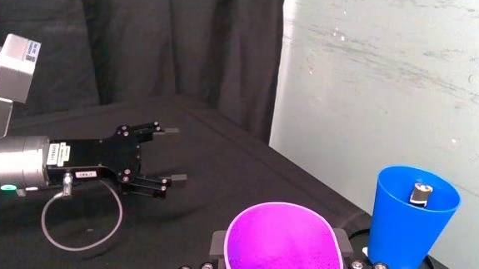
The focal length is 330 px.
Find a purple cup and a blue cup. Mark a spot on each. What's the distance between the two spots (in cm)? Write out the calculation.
Purple cup: pixel (281, 251), depth: about 16.7 cm
Blue cup: pixel (406, 231), depth: about 25.3 cm
Difference across the image: about 10.5 cm
Depth difference = 25.3 - 16.7 = 8.6 cm
Total distance = sqrt(difference across the image^2 + depth difference^2) = sqrt(10.5^2 + 8.6^2) = 13.6 cm
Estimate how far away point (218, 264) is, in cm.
14.2
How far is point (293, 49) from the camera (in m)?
0.954
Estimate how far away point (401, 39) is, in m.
0.696
